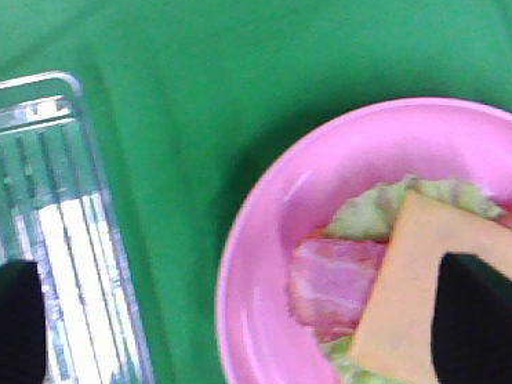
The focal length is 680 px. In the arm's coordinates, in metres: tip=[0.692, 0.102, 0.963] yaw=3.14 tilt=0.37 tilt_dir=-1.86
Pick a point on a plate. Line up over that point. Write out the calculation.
Plate: at (431, 138)
Where the gripper would land: (178, 185)
Error right in the picture ≈ 0.129 m
Error up in the picture ≈ 0.025 m
Picture right, in the arm's axes = (cos(yaw), sin(yaw)) = (cos(3.14), sin(3.14)) = (-1.000, 0.002)
Picture up, in the arm's axes = (-sin(yaw), cos(yaw)) = (-0.002, -1.000)
Move = error right × picture right + error up × picture up = 0.129 × (-1.000, 0.002) + 0.025 × (-0.002, -1.000) = (-0.129, -0.025) m
Target = tip + move = (0.692, 0.102) + (-0.129, -0.025) = (0.563, 0.077) m
Distance to move = √((-0.129)² + (-0.025)²) = 0.131 m
Already lined up (within 0.02 m)? 0.131 ≥ 0.02, so no
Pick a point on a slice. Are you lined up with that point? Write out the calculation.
Slice: at (392, 339)
Where the gripper would land: (178, 185)
Error right in the picture ≈ 0.102 m
Error up in the picture ≈ -0.071 m
Picture right, in the arm's axes = (cos(yaw), sin(yaw)) = (cos(3.14), sin(3.14)) = (-1.000, 0.002)
Picture up, in the arm's axes = (-sin(yaw), cos(yaw)) = (-0.002, -1.000)
Move = error right × picture right + error up × picture up = 0.102 × (-1.000, 0.002) + (-0.071) × (-0.002, -1.000) = (-0.102, 0.071) m
Target = tip + move = (0.692, 0.102) + (-0.102, 0.071) = (0.590, 0.173) m
Distance to move = √((-0.102)² + 0.071²) = 0.124 m
Lined up (within 0.02 m)? 0.124 ≥ 0.02, so no
